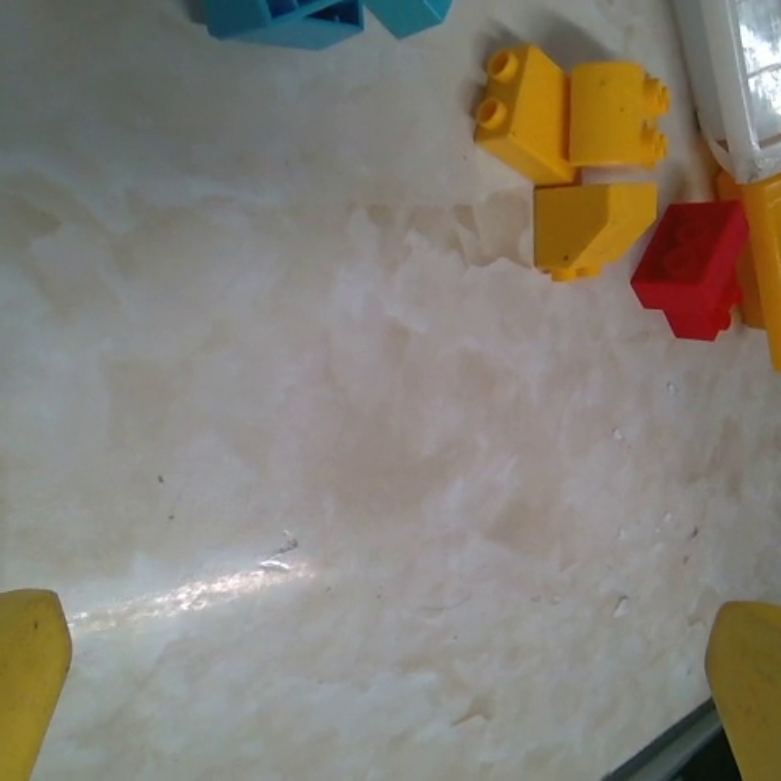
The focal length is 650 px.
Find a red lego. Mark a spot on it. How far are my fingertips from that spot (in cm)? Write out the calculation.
Where the fingertips would meet: pixel (389, 628), depth: about 9.4 cm
Red lego: pixel (683, 277), depth: about 27.3 cm
Ahead = object depth - fingertip depth = 27.3 - 9.4 = 17.9 cm
Right of the fingertips: about 12.7 cm
Down from the fingertips: about -8.4 cm
Straight-line distance = sqrt(ahead^2 + right^2 + down^2) = sqrt(17.9^2 + 12.7^2 + (-8.4)^2) = 23.5 cm
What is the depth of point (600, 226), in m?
0.219
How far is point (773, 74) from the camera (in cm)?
25.9
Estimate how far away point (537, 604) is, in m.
0.282
